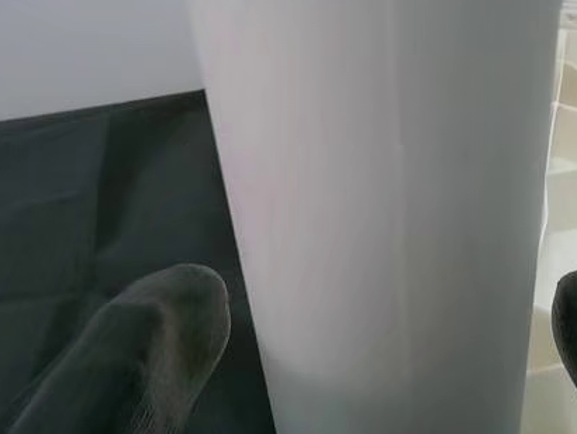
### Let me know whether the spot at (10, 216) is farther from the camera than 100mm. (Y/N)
Y

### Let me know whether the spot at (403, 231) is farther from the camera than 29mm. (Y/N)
Y

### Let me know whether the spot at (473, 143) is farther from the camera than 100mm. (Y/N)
N

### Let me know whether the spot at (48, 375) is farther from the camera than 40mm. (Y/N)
Y

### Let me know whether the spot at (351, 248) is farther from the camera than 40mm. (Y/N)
Y

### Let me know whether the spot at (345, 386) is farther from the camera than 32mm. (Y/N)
Y

